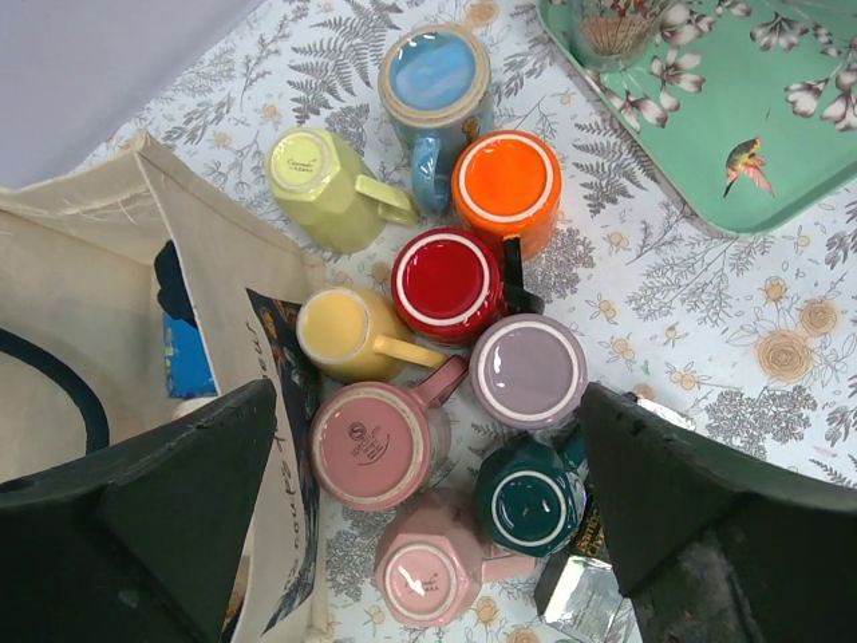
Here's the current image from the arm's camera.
The cream mug seen at [352, 334] is the target; the vertical direction the green tray seen at [763, 70] needs to travel in the image is down.
Since the orange mug seen at [506, 177] won't move, the green tray seen at [763, 70] must go to the left in the image to meet it.
camera-frame move from the orange mug seen at [506, 177] to the cream mug seen at [352, 334]: 4 in left, 5 in down and 1 in back
Which way the green tray seen at [763, 70] moves to reach the teal mug seen at [435, 73], left or right in the image: left.
Along the image's vertical axis, the teal mug seen at [435, 73] is displaced from the orange mug seen at [506, 177] in this direction: up.
